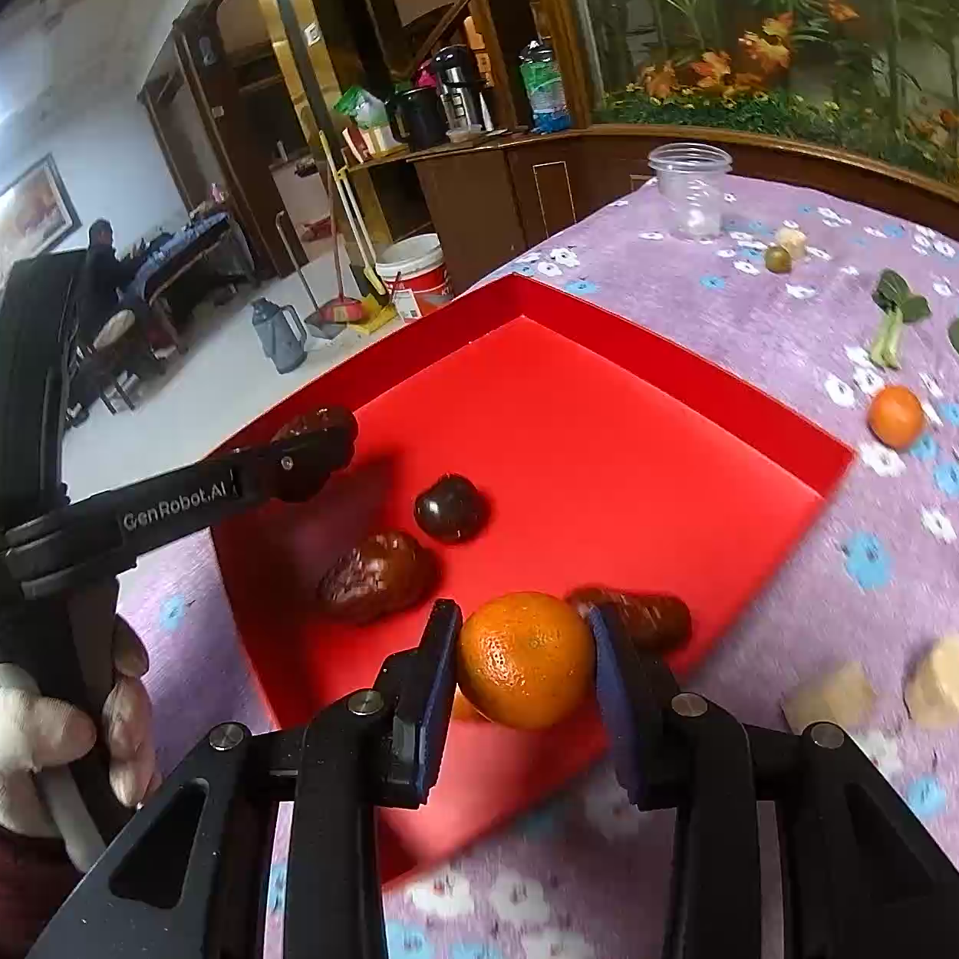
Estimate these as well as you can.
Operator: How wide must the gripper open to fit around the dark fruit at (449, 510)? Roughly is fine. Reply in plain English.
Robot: Edge to edge, the dark fruit at (449, 510) spans 0.03m.
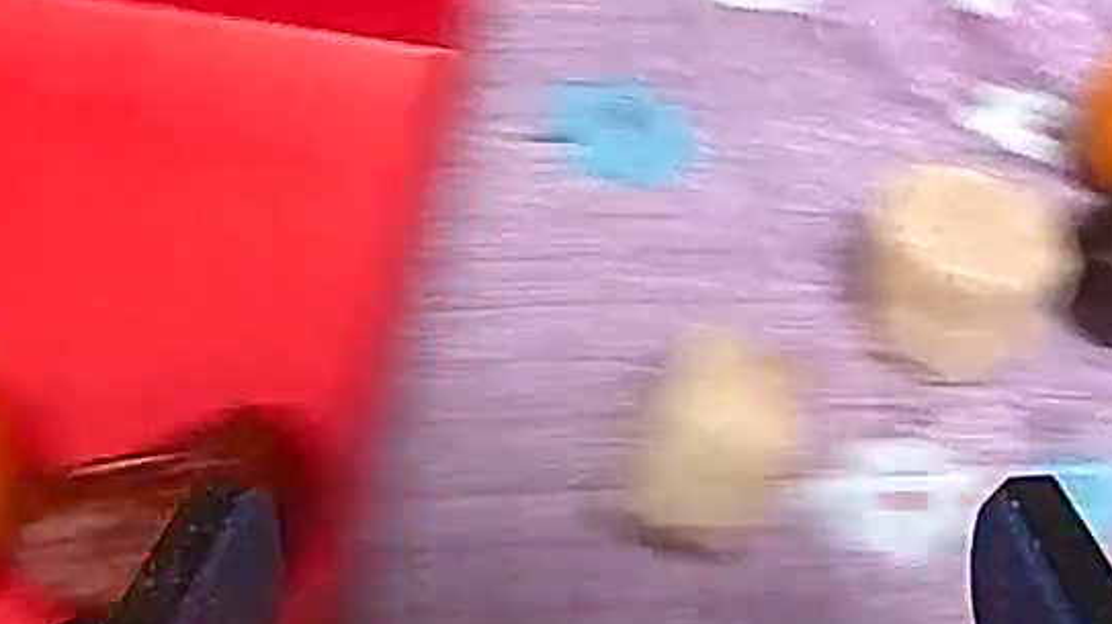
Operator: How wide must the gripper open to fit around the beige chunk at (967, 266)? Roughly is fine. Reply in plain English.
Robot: Edge to edge, the beige chunk at (967, 266) spans 0.03m.
